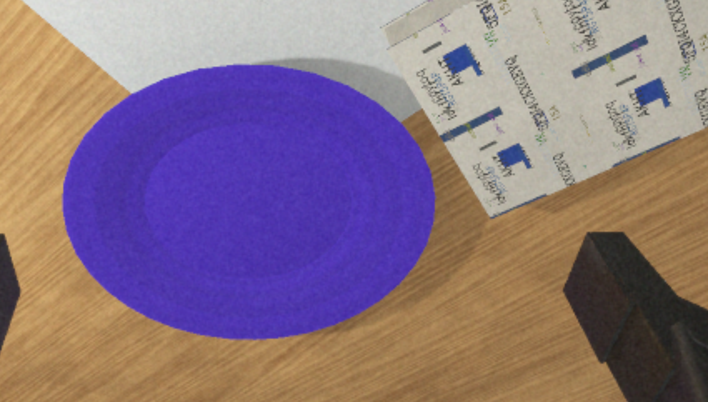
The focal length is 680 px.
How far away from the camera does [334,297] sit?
0.547 m

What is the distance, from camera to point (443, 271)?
1.856 ft

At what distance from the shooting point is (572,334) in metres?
0.637

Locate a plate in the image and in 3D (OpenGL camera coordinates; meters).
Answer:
(249,202), at (-0.077, -0.002, -0.486)

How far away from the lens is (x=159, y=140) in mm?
437

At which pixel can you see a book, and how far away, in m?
[660,5], 0.398 m

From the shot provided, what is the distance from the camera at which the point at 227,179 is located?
0.470 m

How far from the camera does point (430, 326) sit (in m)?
0.611

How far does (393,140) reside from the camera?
44.6 cm
